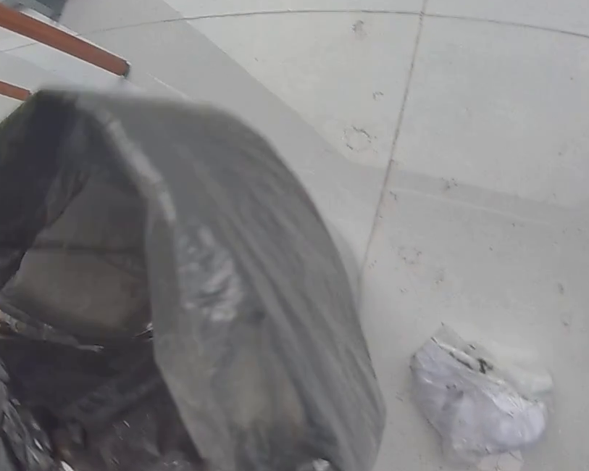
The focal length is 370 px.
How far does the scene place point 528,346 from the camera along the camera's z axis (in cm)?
30.0

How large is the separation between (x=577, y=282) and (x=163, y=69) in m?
0.582

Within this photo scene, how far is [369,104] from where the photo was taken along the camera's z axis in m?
0.382

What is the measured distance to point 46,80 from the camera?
67.3 cm

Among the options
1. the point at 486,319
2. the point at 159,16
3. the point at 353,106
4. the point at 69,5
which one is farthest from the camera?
the point at 69,5

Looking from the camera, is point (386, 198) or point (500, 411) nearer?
point (500, 411)

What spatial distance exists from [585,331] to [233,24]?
0.540m

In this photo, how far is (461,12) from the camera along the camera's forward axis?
1.135 ft

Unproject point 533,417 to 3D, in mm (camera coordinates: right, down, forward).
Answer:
(182, 138, 241)

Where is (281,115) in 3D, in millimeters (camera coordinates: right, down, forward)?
(-15, -139, 425)

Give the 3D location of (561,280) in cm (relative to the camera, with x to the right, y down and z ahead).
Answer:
(23.9, 4.0, 29.3)

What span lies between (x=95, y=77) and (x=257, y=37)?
1.104ft

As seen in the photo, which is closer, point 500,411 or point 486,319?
point 500,411

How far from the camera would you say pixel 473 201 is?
333 millimetres

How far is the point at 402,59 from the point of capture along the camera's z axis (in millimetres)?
370

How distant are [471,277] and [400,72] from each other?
22.1 cm

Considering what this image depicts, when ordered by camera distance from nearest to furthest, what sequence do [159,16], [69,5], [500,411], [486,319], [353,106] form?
1. [500,411]
2. [486,319]
3. [353,106]
4. [159,16]
5. [69,5]

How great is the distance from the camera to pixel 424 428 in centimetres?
33.2

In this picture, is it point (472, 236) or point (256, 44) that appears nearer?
point (472, 236)

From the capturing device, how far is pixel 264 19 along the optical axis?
44.8 centimetres

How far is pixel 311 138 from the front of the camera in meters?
0.407

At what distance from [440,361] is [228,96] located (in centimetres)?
38.7

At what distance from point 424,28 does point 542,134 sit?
167 mm
